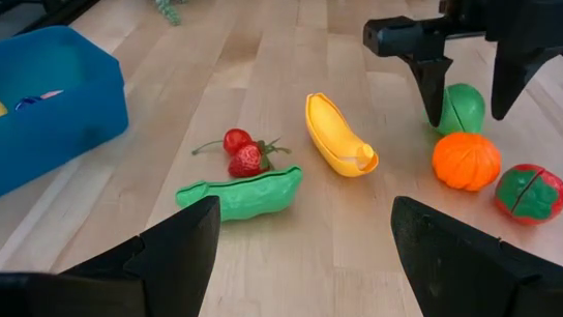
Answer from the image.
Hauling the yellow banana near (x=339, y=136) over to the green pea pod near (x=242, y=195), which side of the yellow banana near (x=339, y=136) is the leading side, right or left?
Left.
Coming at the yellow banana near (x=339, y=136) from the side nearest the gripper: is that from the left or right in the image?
Left.
